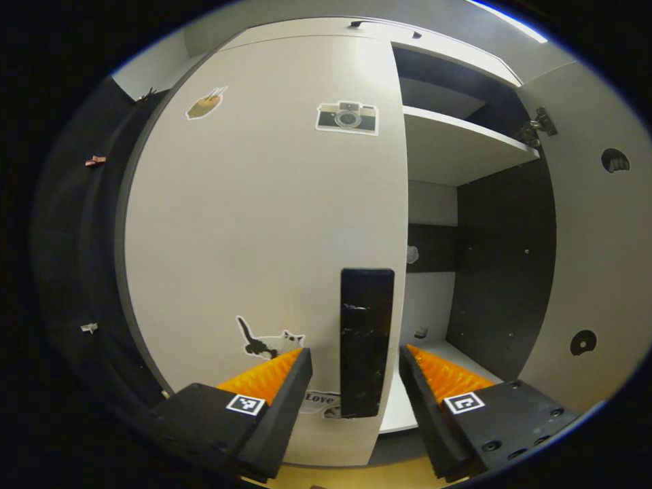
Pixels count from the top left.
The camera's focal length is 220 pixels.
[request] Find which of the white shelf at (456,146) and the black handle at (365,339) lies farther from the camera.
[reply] white shelf
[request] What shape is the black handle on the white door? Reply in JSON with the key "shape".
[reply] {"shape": "rectangle"}
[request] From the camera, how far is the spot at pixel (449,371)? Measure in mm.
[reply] 85
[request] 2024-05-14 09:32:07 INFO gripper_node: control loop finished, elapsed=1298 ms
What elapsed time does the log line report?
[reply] 1298 ms
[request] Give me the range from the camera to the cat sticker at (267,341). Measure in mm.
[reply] 143
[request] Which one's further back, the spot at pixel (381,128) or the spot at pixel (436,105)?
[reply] spot at pixel (436,105)
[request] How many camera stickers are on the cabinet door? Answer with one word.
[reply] One
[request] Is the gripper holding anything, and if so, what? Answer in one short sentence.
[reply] The gripper's jaws are open and not holding anything.
